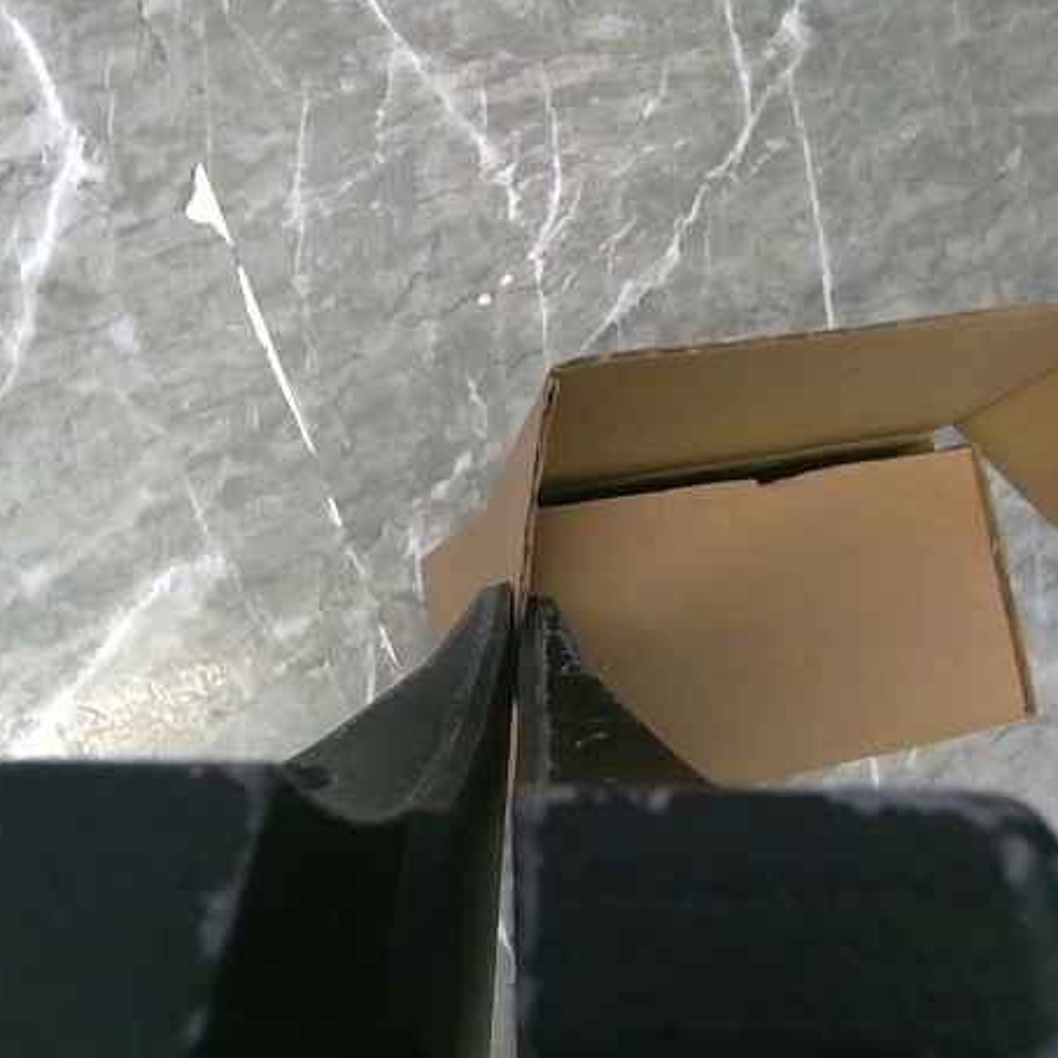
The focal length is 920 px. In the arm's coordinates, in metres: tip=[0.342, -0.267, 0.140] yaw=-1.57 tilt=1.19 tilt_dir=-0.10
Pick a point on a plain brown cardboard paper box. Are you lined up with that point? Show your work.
Plain brown cardboard paper box: at (765, 558)
Spot straight below the gripper: (431, 683)
Error right in the image ≈ 0.051 m
Error up in the image ≈ 0.016 m
Image right, in the arm's axes = (cos(yaw), sin(yaw)) = (cos(-1.57), sin(-1.57)) = (0.001, -1.000)
Image up, in the arm's axes = (-sin(yaw), cos(yaw)) = (1.000, 0.001)
Move = error right × image right + error up × image up = 0.051 × (0.001, -1.000) + 0.016 × (1.000, 0.001) = (0.016, -0.051) m
Target = tip + move = (0.342, -0.267) + (0.016, -0.051) = (0.358, -0.318) m
Length of the move = √(0.016² + (-0.051)²) = 0.053 m
Lined up (within 0.02 m)? 0.053 ≥ 0.02, so no
